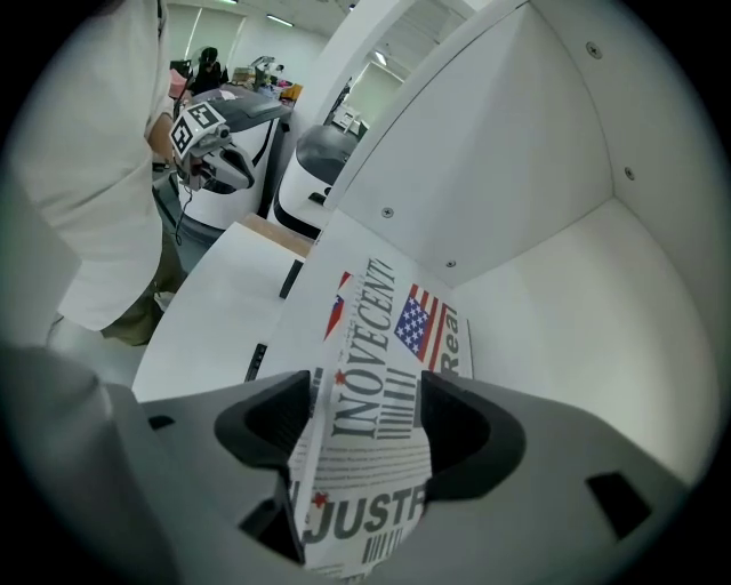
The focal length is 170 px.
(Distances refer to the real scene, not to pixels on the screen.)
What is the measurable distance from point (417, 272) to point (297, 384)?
21.8cm

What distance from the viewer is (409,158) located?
14.3 centimetres

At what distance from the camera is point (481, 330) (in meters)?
0.209

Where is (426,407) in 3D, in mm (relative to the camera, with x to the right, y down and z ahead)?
(31, 58, 73)

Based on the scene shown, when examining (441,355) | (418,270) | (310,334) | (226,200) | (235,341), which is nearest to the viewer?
(310,334)

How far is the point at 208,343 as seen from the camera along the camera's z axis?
41.4cm

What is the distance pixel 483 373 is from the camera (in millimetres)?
179

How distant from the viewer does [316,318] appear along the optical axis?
0.454ft

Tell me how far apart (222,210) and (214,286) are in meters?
0.758

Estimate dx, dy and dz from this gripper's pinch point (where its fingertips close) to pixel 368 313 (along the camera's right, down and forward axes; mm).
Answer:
(10, -36, 19)

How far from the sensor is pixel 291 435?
0.063 meters

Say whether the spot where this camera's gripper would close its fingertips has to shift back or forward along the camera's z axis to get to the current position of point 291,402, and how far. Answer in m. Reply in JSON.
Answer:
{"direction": "back", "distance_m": 0.039}

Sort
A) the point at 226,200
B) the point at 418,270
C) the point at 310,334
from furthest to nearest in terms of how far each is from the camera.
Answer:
1. the point at 226,200
2. the point at 418,270
3. the point at 310,334

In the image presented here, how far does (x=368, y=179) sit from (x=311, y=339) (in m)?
0.171

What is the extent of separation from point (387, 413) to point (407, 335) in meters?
0.062

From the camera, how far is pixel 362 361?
106mm

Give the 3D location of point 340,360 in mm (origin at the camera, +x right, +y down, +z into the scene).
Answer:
(-14, 42, 99)

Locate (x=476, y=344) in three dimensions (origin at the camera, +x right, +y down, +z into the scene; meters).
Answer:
(0.153, 0.073, 0.206)

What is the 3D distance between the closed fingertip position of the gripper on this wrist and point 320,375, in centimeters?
3.3

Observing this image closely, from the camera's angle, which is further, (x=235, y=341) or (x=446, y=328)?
(x=235, y=341)

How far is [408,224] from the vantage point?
0.207 m

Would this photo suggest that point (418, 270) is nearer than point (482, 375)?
No

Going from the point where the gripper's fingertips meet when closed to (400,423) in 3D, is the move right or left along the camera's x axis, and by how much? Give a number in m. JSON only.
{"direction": "right", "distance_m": 0.031}

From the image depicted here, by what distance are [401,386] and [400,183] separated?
19.3 centimetres

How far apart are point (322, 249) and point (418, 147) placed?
0.138 m

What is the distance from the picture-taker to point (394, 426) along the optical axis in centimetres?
9.7

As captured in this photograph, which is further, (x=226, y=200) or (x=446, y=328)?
(x=226, y=200)
